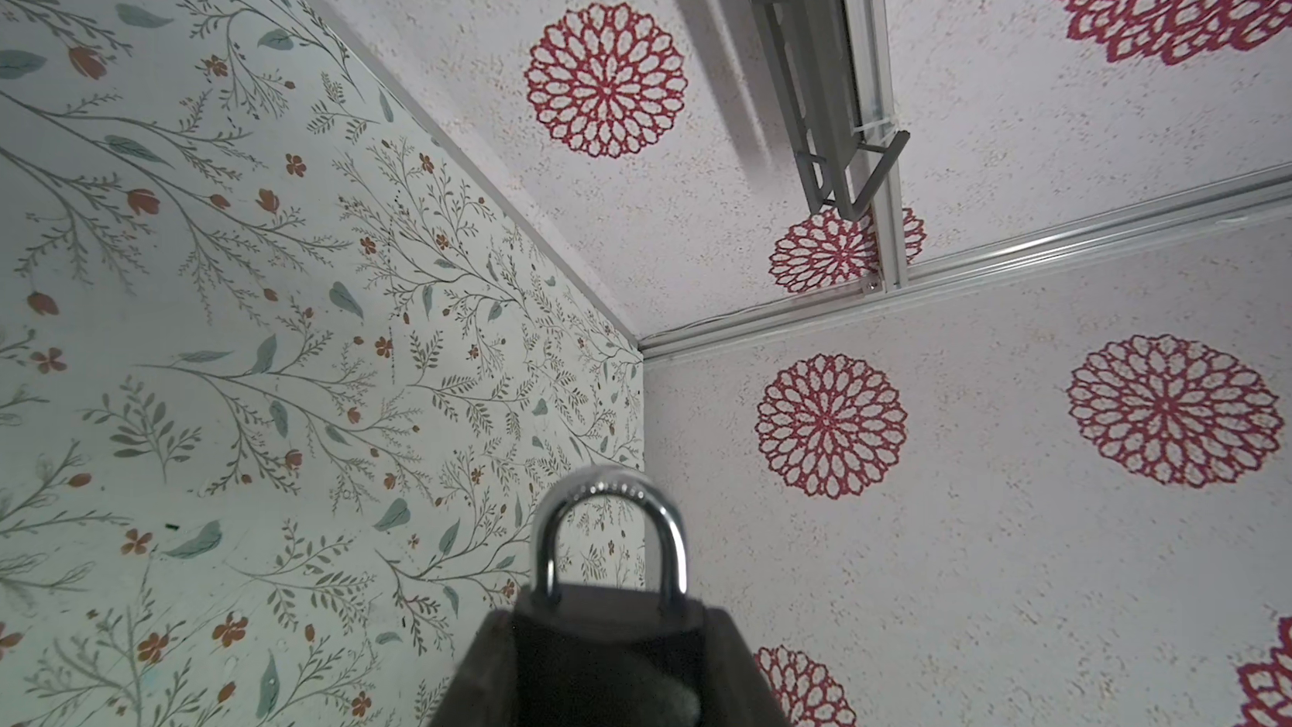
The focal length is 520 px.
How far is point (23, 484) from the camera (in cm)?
23.6
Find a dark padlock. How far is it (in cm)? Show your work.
Position in the image: (606, 643)
Opposite edges: (512, 628), (702, 631)
Apparent span = sqrt((702 - 512)^2 + (631 - 628)^2) = 190 px
Real span ≈ 3.1 cm
Distance = focal length * real span / apparent span = 520 * 3.1 / 190 = 8.5 cm
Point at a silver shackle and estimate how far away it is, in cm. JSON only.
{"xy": [606, 478], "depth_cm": 9.1}
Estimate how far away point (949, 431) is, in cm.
68.9
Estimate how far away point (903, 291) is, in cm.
77.4
